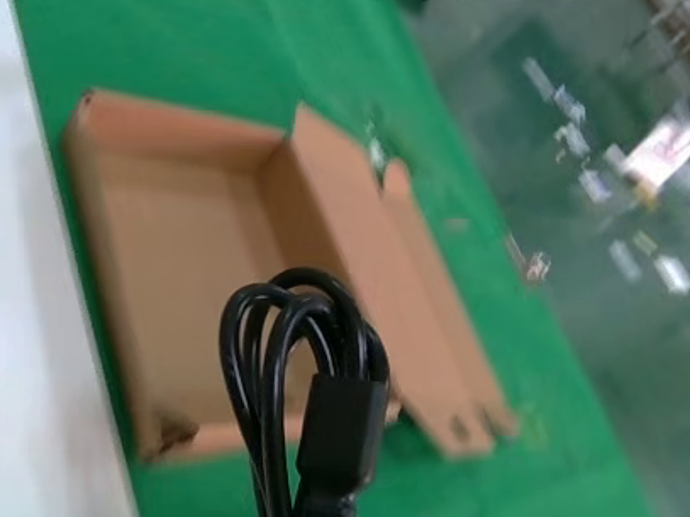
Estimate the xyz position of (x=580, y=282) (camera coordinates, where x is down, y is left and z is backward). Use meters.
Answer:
(0.106, -0.991, -2.935)

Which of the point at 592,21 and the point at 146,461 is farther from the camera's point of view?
the point at 592,21

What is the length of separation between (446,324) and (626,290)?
9.224 ft

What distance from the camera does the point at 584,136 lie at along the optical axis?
12.817 feet

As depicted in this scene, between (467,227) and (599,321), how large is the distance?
227.4cm

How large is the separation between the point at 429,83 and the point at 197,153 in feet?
1.635

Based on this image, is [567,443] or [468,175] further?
[468,175]

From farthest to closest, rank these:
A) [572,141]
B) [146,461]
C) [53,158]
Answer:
1. [572,141]
2. [53,158]
3. [146,461]

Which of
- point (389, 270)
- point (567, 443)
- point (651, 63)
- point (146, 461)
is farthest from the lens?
point (651, 63)

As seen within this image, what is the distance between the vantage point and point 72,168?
1.429ft

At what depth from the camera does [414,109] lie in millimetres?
862

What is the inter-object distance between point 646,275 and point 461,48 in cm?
144.7

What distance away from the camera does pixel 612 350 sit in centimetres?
278.7

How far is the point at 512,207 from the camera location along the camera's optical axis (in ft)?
9.497

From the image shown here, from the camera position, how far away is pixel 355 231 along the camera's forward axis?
22.43 inches

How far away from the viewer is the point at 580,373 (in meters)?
0.767

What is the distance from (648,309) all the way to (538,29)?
2055mm

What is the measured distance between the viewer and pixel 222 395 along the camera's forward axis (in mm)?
430

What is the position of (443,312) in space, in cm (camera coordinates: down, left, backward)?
(5.3, -9.4, -65.5)

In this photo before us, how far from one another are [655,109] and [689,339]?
2.267 m

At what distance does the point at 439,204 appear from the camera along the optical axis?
30.45 inches

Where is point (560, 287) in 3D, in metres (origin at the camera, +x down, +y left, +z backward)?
(0.121, -0.861, -2.782)

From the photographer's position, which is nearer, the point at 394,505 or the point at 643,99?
the point at 394,505
